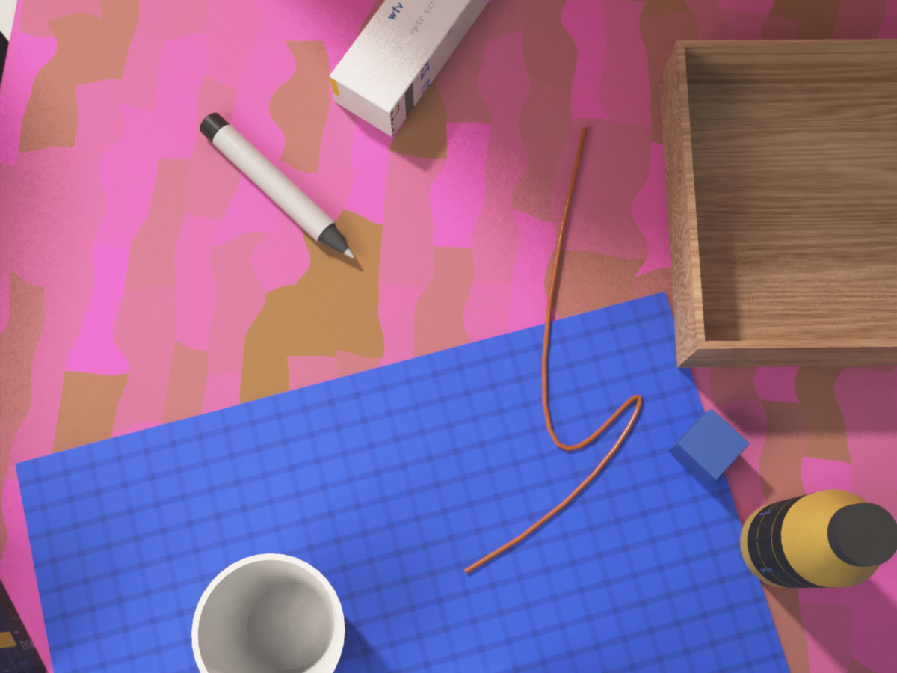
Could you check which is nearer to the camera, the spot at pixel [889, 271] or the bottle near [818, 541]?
the bottle near [818, 541]
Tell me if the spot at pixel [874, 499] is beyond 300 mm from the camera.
yes
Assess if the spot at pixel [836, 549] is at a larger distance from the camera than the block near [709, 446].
no
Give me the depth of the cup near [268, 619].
~629 mm
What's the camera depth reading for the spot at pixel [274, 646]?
~626 mm
